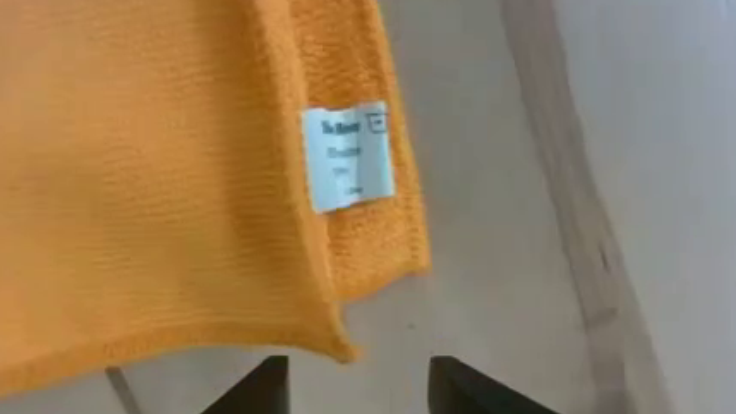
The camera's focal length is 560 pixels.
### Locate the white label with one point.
(x=343, y=155)

